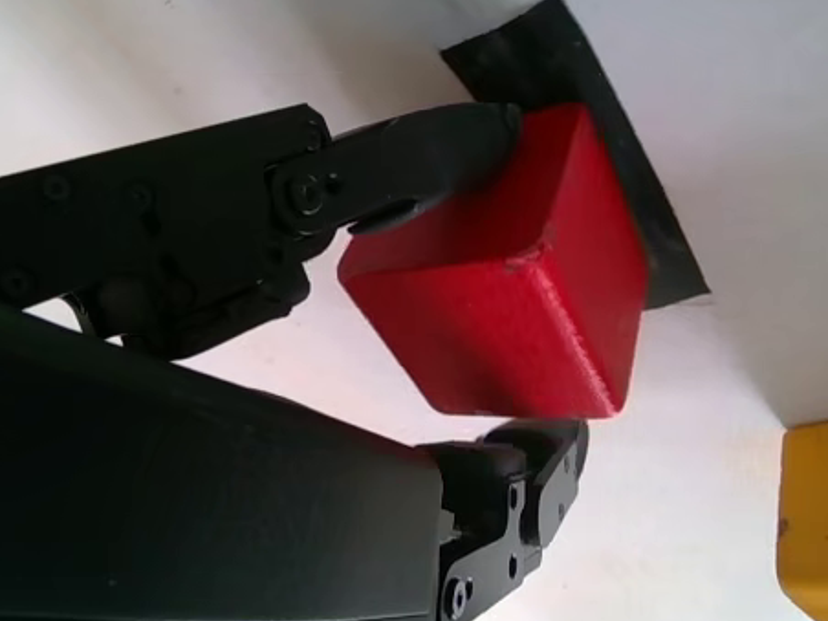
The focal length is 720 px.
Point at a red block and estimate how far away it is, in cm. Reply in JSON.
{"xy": [502, 297], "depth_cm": 12.9}
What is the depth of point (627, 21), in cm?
13.6
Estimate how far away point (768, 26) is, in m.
0.128
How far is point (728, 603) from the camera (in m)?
0.282
